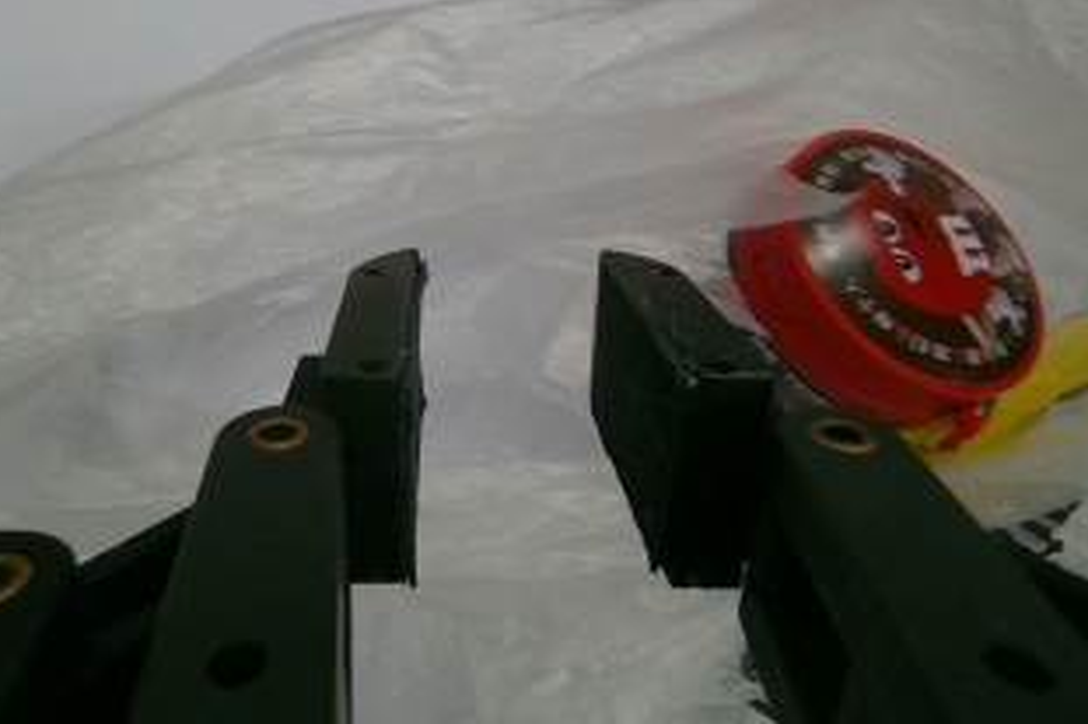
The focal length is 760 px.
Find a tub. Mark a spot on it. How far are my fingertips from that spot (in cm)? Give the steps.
Where the fingertips would meet: at (501, 318), depth: about 11.2 cm
Tub: at (900, 281), depth: about 14.9 cm
Ahead = object depth - fingertip depth = 14.9 - 11.2 = 3.7 cm
Right of the fingertips: about 8.2 cm
Down from the fingertips: about -0.7 cm
Straight-line distance = sqrt(ahead^2 + right^2 + down^2) = sqrt(3.7^2 + 8.2^2 + (-0.7)^2) = 9.0 cm
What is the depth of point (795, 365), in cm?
15.3
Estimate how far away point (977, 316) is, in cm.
15.1
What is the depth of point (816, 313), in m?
0.146
